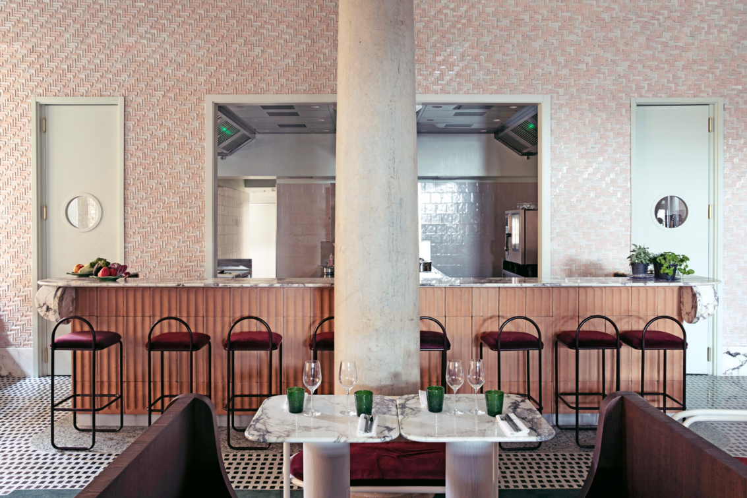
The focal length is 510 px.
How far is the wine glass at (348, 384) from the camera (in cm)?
223.0
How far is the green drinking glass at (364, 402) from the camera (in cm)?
210.9
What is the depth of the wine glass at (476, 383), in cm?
224.0
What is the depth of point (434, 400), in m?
2.154
